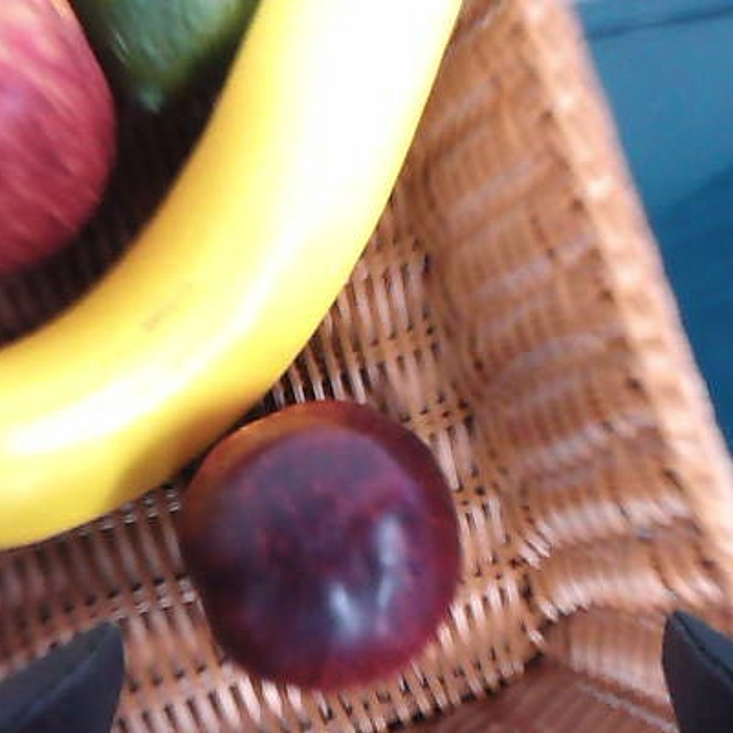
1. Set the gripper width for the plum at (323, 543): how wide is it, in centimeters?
5.4 centimeters
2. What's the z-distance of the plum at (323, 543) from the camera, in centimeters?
15.3 centimeters
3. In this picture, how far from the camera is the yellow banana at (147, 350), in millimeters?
168 millimeters
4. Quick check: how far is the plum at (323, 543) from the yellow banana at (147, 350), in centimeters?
5.5 centimeters
